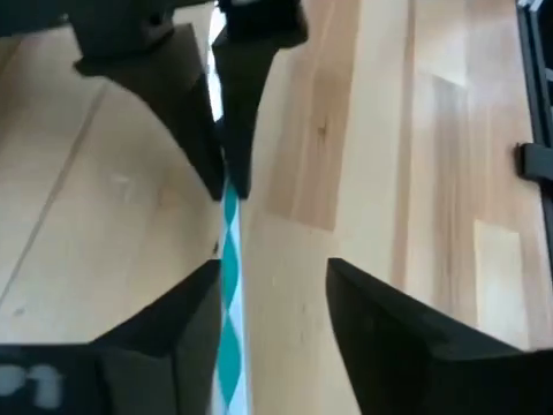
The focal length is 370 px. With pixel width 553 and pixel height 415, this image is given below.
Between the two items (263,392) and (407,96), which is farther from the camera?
(407,96)

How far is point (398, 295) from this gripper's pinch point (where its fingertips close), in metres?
0.04

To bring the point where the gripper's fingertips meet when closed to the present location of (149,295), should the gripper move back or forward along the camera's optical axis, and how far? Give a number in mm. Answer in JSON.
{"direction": "forward", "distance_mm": 43}

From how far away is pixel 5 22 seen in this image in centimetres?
11.1

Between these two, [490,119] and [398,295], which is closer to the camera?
[398,295]

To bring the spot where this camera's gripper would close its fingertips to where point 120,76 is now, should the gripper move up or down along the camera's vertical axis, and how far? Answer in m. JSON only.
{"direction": "up", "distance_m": 0.063}

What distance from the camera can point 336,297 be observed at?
96mm

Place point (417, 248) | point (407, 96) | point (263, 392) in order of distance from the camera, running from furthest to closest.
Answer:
point (407, 96), point (417, 248), point (263, 392)

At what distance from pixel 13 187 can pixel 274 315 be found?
0.13m

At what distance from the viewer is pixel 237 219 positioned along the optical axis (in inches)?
6.66

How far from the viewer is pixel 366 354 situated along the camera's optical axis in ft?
0.27

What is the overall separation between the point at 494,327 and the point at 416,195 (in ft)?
0.26

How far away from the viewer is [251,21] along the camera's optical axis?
0.12 meters

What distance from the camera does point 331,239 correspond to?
193 mm

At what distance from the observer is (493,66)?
0.30 metres

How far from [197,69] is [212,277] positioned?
0.10 meters

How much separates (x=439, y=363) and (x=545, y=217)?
24.3 cm

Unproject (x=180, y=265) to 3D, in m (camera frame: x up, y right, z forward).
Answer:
(-0.026, -0.043, 0.162)

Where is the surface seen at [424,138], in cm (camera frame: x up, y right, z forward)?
(4.3, 9.2, 24.3)

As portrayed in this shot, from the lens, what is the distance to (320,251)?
0.618 feet

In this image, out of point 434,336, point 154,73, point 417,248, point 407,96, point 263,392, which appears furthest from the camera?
point 407,96

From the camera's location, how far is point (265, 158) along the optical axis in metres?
0.20

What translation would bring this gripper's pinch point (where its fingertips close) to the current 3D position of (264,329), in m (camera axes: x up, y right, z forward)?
(-0.034, -0.006, 0.055)

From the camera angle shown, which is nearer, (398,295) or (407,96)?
(398,295)

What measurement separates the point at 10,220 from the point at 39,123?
0.159 ft

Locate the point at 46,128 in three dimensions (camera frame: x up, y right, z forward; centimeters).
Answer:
(3.7, -10.7, 16.5)

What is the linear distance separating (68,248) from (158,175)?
5.1 centimetres
